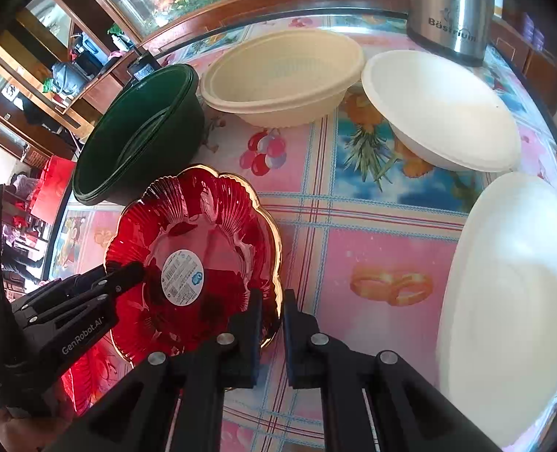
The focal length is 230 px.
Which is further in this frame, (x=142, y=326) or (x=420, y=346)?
(x=142, y=326)

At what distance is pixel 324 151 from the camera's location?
16.2cm

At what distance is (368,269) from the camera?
127mm

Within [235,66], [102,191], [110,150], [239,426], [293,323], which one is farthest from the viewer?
[110,150]

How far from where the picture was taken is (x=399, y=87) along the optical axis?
0.466 feet

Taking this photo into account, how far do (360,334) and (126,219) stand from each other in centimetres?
19.8

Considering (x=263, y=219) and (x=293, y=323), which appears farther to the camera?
(x=263, y=219)

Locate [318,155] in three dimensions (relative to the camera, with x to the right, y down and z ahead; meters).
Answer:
(0.030, -0.053, 0.162)

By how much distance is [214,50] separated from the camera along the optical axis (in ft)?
0.960

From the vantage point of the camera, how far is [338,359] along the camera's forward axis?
0.208 feet

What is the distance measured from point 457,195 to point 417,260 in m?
0.061

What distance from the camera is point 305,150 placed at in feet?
0.547

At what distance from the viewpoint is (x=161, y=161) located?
0.156m

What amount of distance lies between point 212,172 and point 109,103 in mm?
1621

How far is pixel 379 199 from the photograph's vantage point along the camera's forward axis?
0.139 m

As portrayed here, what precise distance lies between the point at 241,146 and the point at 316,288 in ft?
0.431

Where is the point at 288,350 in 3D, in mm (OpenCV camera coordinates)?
(4, 45, 74)

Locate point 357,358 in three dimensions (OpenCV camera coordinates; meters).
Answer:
(0.029, 0.047, 0.068)

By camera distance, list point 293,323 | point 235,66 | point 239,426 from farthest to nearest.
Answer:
point 235,66
point 239,426
point 293,323

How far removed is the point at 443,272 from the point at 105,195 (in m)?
0.247

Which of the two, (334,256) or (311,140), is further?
(311,140)

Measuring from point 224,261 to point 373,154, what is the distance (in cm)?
13.2

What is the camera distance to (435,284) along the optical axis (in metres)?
0.112
